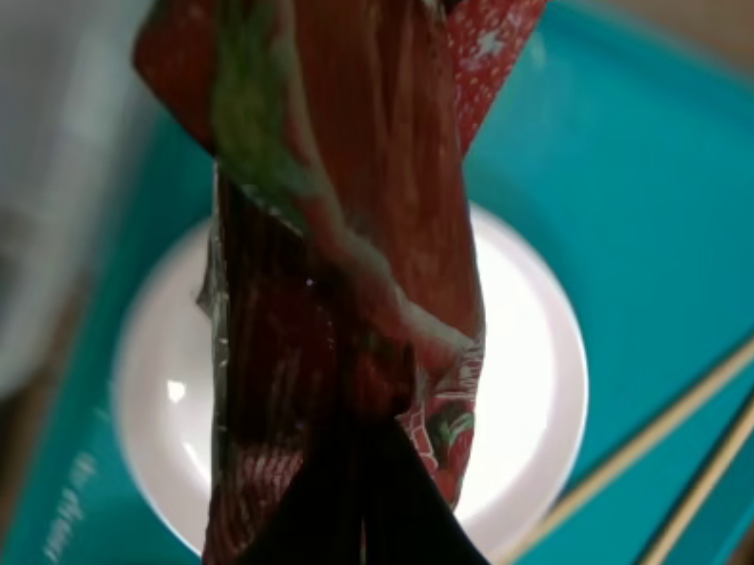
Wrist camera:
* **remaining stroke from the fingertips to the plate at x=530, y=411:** 5.2 in.
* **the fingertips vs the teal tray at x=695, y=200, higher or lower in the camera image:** Lower.
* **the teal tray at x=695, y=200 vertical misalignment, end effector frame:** 1.2 in down.
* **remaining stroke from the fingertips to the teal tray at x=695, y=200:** 6.4 in.
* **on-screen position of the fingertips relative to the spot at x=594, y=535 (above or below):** Above.
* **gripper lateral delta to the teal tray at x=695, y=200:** 5.4 in to the right.
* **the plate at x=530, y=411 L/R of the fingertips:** Right.
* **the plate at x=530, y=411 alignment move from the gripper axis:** 2.8 in to the right and 4.6 in down.
